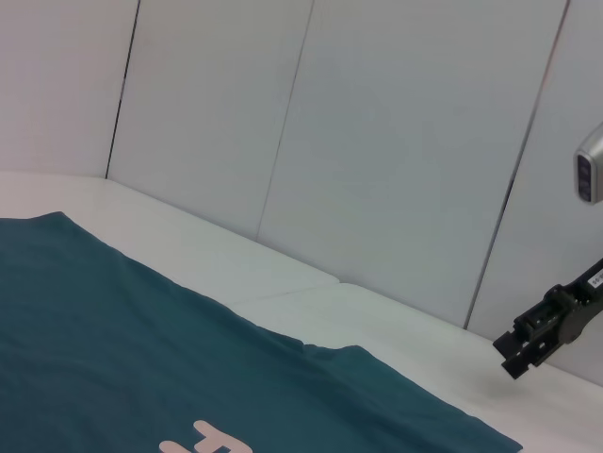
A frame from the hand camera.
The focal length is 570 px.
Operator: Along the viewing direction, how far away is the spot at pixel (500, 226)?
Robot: Around 79 cm
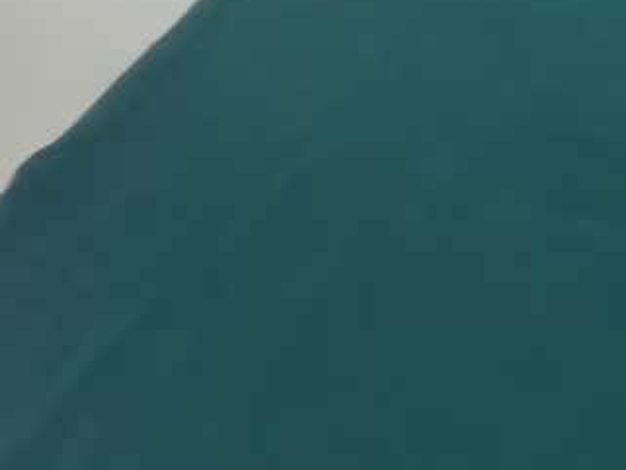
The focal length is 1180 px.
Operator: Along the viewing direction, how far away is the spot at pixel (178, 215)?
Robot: Around 48 cm
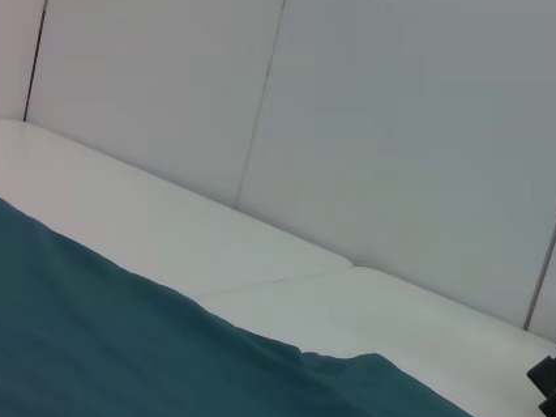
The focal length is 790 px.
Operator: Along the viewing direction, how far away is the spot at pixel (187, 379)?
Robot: Around 50 cm
